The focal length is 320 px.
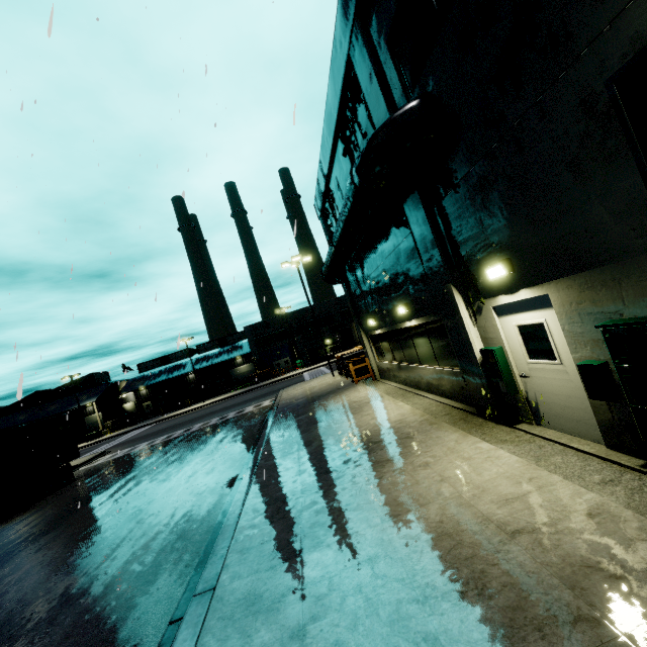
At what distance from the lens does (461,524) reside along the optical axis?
4195mm

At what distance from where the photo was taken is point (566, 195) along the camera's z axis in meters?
4.26

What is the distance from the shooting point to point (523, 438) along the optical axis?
6.21 m

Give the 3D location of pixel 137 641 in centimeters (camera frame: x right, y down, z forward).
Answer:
(-252, 433, 440)

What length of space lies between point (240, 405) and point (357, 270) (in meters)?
19.9

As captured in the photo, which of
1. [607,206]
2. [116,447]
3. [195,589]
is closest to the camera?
[607,206]

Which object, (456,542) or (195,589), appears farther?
(195,589)

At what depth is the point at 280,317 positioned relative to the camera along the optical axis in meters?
58.0

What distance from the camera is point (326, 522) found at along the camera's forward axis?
5293 millimetres

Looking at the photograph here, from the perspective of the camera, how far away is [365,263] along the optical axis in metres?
14.0

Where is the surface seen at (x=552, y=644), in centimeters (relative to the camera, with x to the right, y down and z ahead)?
(178, 250, 252)

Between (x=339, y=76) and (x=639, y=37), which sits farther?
(x=339, y=76)

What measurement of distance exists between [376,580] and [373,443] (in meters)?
4.48

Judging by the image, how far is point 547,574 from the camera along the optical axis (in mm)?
3109

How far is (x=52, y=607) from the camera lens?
6.00m

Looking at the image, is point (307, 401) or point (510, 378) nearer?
point (510, 378)

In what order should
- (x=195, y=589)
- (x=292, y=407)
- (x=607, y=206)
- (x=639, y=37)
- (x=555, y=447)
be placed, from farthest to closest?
1. (x=292, y=407)
2. (x=555, y=447)
3. (x=195, y=589)
4. (x=607, y=206)
5. (x=639, y=37)

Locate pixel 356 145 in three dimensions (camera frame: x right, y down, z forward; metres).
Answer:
(1.07, -5.81, 10.53)

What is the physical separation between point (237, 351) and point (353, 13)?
5677cm

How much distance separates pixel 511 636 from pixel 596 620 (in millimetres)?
677

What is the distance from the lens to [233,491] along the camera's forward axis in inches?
338

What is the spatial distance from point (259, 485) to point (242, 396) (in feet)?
108

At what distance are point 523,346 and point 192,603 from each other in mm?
6670
